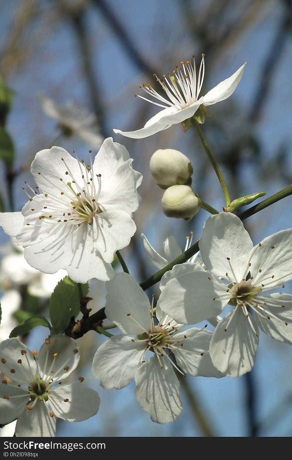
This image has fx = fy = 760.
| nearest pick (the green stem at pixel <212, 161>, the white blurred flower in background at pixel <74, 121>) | The green stem |
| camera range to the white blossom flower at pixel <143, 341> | 13.0 centimetres |
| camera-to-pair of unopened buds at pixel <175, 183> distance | 12.7 centimetres |
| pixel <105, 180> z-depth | 13.3 centimetres |
